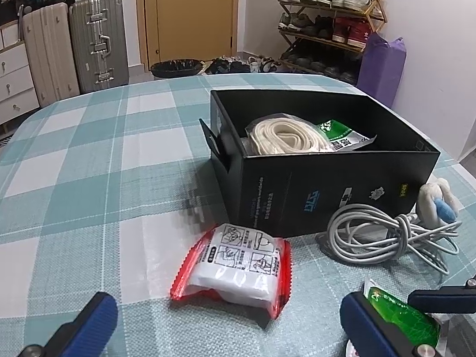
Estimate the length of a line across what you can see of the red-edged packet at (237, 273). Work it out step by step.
True size ≈ 6.8 cm
Endpoints: (183, 261), (291, 285)
Apparent size = √((291 - 183)² + (285 - 261)²) = 111 px
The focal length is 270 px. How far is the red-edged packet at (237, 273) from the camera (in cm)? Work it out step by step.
Depth = focal length · true size / apparent size = 270 · 6.8 / 111 = 16.5 cm
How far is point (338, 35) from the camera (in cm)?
115.2
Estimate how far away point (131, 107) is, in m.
0.379
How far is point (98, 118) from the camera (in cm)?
35.5
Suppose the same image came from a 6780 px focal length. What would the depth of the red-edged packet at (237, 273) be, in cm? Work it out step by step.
Depth = focal length · true size / apparent size = 6780 · 6.8 / 111 = 415.4 cm
